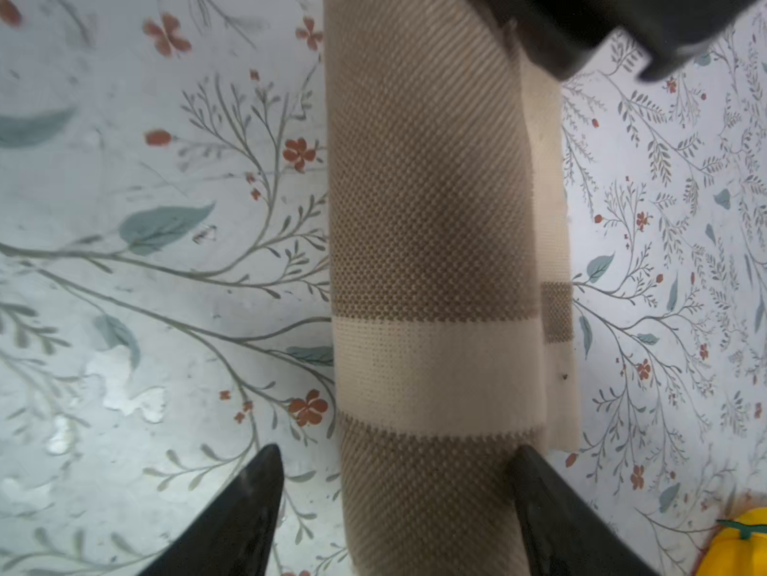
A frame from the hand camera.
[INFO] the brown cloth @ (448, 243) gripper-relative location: 1 cm right, 6 cm up and 2 cm forward
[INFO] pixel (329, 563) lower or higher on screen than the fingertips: Lower
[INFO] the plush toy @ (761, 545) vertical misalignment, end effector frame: 22 cm down
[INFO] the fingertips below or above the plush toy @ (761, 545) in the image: Above
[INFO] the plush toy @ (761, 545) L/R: Right
